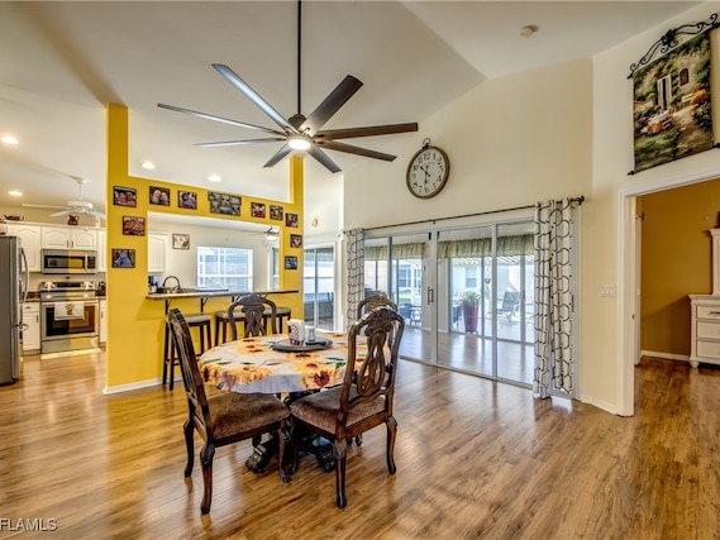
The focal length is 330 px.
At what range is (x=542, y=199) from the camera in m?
3.53

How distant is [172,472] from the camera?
2249 millimetres

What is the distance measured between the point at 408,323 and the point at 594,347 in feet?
10.2

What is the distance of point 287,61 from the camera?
3.18 m

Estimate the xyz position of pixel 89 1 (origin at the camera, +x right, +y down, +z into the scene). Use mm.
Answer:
(-1937, -1929, 2457)

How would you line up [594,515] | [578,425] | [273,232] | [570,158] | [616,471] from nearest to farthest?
1. [594,515]
2. [616,471]
3. [578,425]
4. [570,158]
5. [273,232]

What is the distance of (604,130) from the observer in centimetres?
309

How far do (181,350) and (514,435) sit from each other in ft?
8.37

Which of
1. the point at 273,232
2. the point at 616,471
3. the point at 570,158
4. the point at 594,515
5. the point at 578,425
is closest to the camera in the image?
the point at 594,515

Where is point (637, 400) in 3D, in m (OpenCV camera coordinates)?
(2.88, 1.35, 3.29)

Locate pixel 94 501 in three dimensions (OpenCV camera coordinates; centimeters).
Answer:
(-153, 134, 197)

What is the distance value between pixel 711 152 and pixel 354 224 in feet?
14.5

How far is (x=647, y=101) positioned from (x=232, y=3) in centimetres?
348

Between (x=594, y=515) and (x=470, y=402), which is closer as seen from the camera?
(x=594, y=515)

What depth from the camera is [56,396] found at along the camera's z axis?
3.62 metres

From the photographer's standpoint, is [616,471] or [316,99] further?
[316,99]

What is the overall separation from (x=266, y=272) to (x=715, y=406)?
886 centimetres

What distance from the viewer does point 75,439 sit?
270 cm

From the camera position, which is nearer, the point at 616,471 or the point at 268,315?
the point at 616,471

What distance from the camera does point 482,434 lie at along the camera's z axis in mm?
2675

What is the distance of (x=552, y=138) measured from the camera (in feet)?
11.3

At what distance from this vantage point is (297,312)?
5.13m

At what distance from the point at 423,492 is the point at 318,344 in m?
1.16
